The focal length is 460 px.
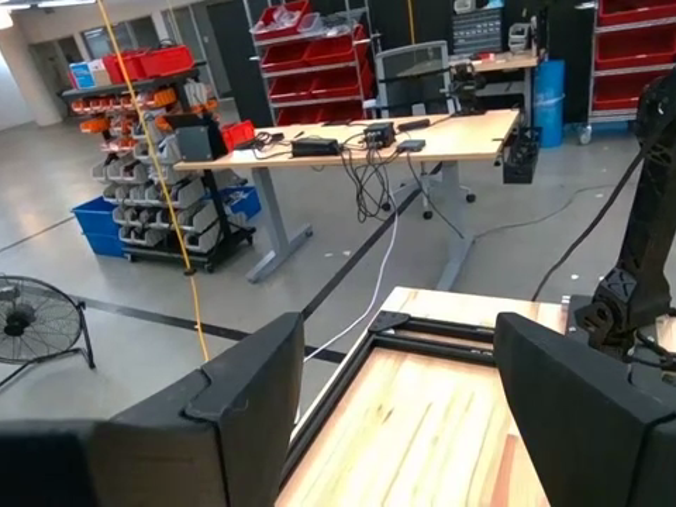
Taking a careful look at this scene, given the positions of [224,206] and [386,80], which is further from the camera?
[224,206]

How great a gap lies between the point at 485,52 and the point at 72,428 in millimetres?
5053

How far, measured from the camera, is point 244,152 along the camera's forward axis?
8.420 ft

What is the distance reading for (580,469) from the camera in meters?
0.070

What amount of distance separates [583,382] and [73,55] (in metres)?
7.194

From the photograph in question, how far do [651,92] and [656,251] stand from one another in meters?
0.188

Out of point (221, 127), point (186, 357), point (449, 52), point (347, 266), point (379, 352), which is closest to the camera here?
point (379, 352)

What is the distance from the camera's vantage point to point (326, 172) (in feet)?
14.953

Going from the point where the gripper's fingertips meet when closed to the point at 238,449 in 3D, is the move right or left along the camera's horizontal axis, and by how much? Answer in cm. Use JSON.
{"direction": "left", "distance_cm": 3.1}

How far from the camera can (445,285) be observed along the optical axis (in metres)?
2.386

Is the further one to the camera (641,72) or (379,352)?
(641,72)

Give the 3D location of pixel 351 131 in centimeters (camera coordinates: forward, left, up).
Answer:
(242.4, -7.3, 64.6)

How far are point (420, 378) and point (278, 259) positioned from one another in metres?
2.412

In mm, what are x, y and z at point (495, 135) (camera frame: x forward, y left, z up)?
(2014, -706, 528)

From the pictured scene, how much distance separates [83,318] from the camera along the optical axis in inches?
95.76

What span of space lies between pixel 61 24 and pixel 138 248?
13.015ft

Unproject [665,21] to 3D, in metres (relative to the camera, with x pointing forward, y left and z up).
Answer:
(3.402, -2.551, 1.807)

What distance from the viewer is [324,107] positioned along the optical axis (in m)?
5.049

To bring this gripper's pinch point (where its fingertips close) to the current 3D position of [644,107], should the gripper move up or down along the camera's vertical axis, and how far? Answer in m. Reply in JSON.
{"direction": "up", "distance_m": 0.163}

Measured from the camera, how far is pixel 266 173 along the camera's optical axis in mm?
2888

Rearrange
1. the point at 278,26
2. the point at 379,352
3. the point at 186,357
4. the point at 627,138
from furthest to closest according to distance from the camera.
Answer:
the point at 278,26 → the point at 627,138 → the point at 186,357 → the point at 379,352

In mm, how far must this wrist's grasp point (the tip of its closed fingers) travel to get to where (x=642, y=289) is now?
557

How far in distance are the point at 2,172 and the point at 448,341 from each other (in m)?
6.954

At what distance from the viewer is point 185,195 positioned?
2937 millimetres

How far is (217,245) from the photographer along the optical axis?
3210 millimetres

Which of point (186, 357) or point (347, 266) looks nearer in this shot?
point (186, 357)

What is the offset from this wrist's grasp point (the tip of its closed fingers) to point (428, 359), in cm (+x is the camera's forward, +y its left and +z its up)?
(63.4, -13.4, -15.5)
